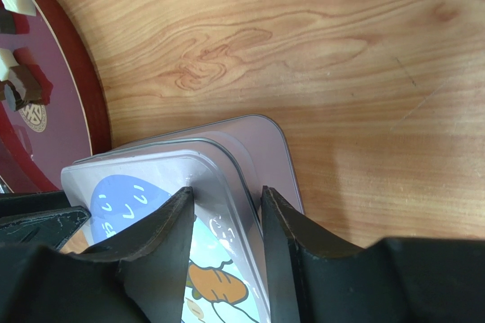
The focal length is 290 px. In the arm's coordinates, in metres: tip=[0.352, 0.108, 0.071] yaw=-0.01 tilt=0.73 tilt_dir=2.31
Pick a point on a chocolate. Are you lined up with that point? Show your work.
Chocolate: at (3, 60)
Going straight down, the gripper lands at: (225, 193)
Offset right in the picture ≈ -0.295 m
Offset up in the picture ≈ 0.062 m
Picture right, in the arm's axes = (cos(yaw), sin(yaw)) = (cos(-0.01), sin(-0.01)) = (1.000, -0.010)
Picture up, in the arm's axes = (-sin(yaw), cos(yaw)) = (0.010, 1.000)
Move = offset right × picture right + offset up × picture up = -0.295 × (1.000, -0.010) + 0.062 × (0.010, 1.000) = (-0.294, 0.065) m
Target = tip + move = (0.352, 0.108) + (-0.294, 0.065) = (0.058, 0.173) m
Distance to move = √((-0.294)² + 0.065²) = 0.301 m
Lined up (within 0.02 m)? 0.301 ≥ 0.02, so no
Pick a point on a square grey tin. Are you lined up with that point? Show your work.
Square grey tin: at (273, 154)
Going straight down, the gripper lands at: (225, 193)
Offset right in the picture ≈ 0.011 m
Offset up in the picture ≈ 0.011 m
Picture right, in the arm's axes = (cos(yaw), sin(yaw)) = (cos(-0.01), sin(-0.01)) = (1.000, -0.010)
Picture up, in the arm's axes = (-sin(yaw), cos(yaw)) = (0.010, 1.000)
Move = offset right × picture right + offset up × picture up = 0.011 × (1.000, -0.010) + 0.011 × (0.010, 1.000) = (0.011, 0.011) m
Target = tip + move = (0.352, 0.108) + (0.011, 0.011) = (0.363, 0.119) m
Distance to move = √(0.011² + 0.011²) = 0.016 m
Lined up (within 0.02 m)? 0.016 < 0.02, so yes
